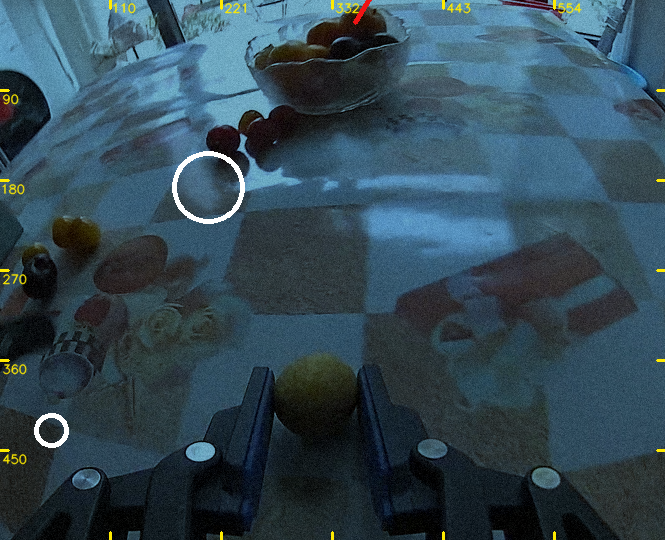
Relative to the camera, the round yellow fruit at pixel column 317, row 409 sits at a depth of 4.1 in.
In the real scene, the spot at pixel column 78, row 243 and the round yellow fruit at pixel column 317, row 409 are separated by 7.5 in, point to point.
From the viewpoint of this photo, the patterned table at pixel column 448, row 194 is 7.3 in away.
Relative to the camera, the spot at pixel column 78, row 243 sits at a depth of 7.9 in.
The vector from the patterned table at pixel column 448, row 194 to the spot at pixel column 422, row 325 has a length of 3.0 in.
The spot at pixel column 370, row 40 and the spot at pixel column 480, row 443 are 10.5 in apart.
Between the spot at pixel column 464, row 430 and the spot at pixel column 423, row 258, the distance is 3.0 in.
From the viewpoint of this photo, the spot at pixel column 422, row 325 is 5.5 in away.
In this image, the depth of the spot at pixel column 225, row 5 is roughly 101.8 in.
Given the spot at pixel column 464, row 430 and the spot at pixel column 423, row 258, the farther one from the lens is the spot at pixel column 423, row 258.
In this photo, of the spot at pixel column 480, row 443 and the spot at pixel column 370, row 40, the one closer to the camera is the spot at pixel column 480, row 443.
